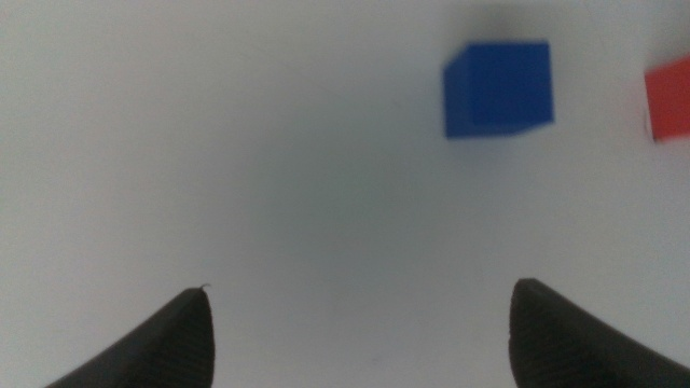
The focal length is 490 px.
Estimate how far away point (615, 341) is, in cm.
8.6
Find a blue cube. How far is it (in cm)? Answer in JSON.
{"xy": [498, 88], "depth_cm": 27.1}
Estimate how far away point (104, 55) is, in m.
0.302
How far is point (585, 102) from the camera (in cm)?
32.8
